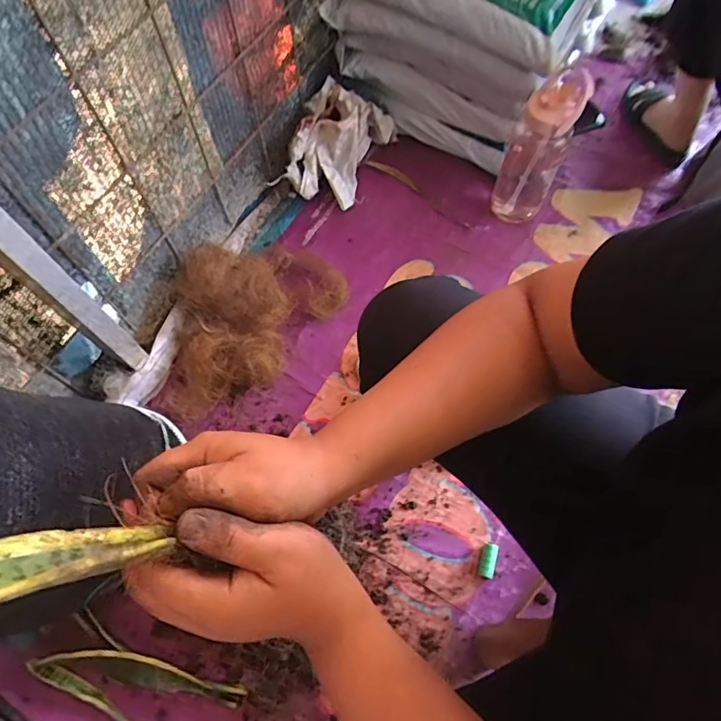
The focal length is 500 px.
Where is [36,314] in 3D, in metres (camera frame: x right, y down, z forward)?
(-0.474, -0.067, 0.732)

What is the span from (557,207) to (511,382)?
911 mm

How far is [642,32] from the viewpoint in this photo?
1.32m

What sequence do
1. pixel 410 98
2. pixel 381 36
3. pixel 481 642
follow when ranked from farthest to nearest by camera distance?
pixel 410 98
pixel 381 36
pixel 481 642

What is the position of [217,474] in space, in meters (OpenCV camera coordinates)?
(-0.076, 0.061, 0.267)

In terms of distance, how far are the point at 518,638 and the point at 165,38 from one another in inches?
37.91

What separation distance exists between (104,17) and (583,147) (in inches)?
39.58

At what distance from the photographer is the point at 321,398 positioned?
0.93 meters

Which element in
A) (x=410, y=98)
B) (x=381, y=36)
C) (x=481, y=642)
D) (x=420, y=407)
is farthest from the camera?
(x=410, y=98)

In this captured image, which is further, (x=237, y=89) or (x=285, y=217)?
(x=285, y=217)

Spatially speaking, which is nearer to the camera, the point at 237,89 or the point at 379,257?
the point at 237,89

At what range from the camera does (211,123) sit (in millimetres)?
880

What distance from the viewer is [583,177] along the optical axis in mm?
1164

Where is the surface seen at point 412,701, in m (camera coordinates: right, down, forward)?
(0.028, 0.187, 0.273)

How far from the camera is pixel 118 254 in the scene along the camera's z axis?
0.82 m

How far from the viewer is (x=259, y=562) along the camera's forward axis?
25.9cm

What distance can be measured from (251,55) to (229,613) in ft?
3.07

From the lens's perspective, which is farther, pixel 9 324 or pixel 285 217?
pixel 285 217

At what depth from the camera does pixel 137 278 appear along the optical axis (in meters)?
0.88

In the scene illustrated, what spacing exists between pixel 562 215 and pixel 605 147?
220mm

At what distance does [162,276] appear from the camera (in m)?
0.94

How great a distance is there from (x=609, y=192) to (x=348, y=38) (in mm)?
664

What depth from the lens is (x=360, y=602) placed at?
28.8cm
